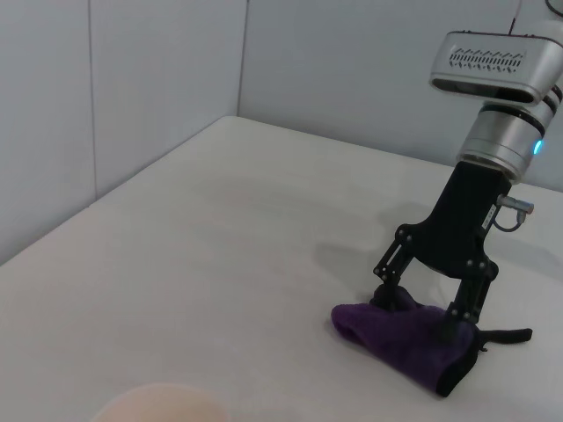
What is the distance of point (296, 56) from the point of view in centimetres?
86.1

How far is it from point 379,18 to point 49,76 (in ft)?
1.637

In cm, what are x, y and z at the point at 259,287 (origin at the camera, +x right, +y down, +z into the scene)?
(-1.6, 7.0, 51.1)

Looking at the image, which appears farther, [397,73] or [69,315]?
[397,73]

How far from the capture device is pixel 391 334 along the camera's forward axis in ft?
1.459

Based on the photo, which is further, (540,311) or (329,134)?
(329,134)

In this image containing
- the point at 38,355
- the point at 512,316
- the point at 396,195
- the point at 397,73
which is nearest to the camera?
the point at 38,355

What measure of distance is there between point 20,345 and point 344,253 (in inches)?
12.76

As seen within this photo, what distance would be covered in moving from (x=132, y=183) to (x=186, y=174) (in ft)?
0.236

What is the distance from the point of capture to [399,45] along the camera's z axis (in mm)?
802

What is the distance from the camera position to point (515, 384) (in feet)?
1.460

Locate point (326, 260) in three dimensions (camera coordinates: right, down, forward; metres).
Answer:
(0.054, 0.050, 0.566)

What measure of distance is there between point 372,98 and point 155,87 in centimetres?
35.7

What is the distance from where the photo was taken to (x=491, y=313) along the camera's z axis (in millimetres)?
526

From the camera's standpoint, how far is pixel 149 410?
29.2 cm

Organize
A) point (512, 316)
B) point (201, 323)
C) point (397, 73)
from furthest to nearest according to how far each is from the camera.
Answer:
point (397, 73)
point (512, 316)
point (201, 323)

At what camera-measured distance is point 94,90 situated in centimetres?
55.0

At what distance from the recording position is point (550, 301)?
1.827 feet

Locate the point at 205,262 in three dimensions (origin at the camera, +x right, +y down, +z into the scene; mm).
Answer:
(-70, 48, 533)

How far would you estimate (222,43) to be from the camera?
0.803m

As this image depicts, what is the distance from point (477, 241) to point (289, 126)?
55.3 cm

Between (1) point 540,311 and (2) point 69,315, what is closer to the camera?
(2) point 69,315

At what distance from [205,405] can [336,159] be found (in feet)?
1.847
